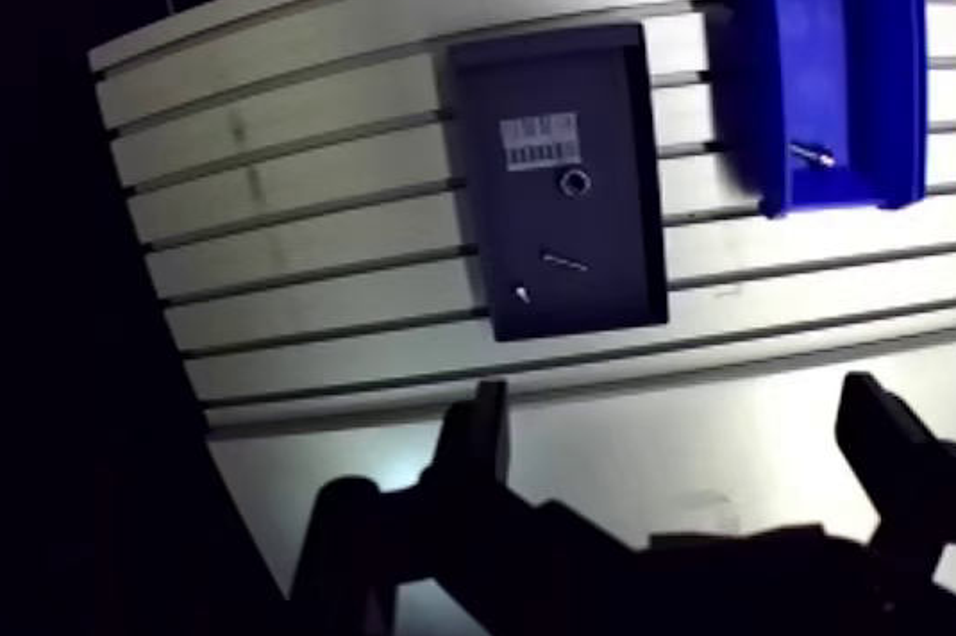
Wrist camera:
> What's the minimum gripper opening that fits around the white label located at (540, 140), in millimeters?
About 37mm across.
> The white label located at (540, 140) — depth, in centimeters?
The white label located at (540, 140) sits about 45.3cm away.
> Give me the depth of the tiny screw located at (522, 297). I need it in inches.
The tiny screw located at (522, 297) sits about 19.5in away.
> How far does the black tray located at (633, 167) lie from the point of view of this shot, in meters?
Approximately 0.460m.
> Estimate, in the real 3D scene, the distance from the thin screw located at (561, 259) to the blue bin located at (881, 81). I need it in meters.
Estimated: 0.260m.
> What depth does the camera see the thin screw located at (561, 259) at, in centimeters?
Somewhere near 48.5cm.
